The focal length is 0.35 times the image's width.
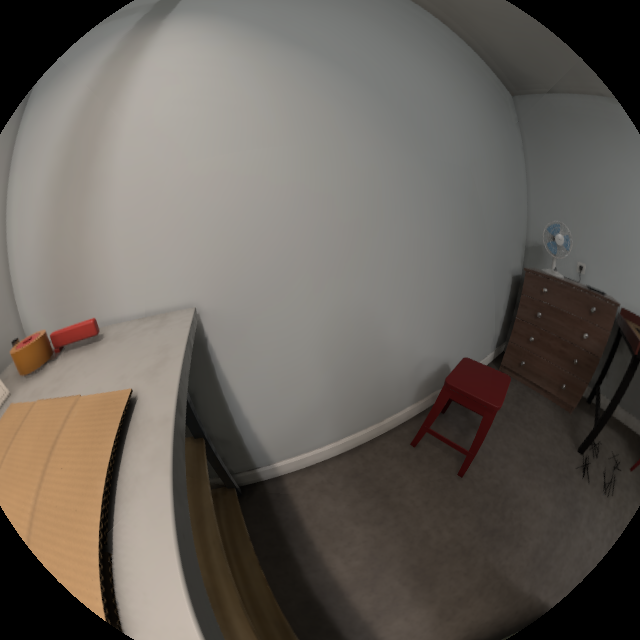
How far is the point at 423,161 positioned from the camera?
59.0cm

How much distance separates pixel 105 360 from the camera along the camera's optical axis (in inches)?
9.07

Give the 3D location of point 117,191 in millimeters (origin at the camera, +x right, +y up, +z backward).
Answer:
(-450, 285, -288)

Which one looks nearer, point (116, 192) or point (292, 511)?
point (116, 192)

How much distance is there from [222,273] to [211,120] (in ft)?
1.254

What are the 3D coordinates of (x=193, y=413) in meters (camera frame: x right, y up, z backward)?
(-0.335, -0.248, -0.489)

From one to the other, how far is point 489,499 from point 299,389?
994 mm

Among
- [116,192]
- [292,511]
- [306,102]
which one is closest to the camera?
[116,192]

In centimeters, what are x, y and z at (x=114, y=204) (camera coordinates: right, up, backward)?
(-45.7, 25.7, -29.6)

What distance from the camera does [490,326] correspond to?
1.274 metres

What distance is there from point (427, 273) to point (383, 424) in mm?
731

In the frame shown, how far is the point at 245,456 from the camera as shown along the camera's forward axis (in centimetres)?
70.1

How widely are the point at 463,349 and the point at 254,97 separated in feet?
4.903

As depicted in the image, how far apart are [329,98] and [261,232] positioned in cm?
44.5

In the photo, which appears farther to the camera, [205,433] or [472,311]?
[472,311]

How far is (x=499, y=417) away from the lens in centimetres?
96.7

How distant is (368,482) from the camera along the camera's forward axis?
2.514ft

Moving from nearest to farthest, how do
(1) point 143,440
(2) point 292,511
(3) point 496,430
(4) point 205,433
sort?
(1) point 143,440, (4) point 205,433, (2) point 292,511, (3) point 496,430

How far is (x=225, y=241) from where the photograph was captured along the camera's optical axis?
452 millimetres

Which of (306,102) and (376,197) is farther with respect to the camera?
(376,197)

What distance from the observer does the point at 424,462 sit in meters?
0.821

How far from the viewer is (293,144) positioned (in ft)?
1.394

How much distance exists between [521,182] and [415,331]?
167.0 centimetres
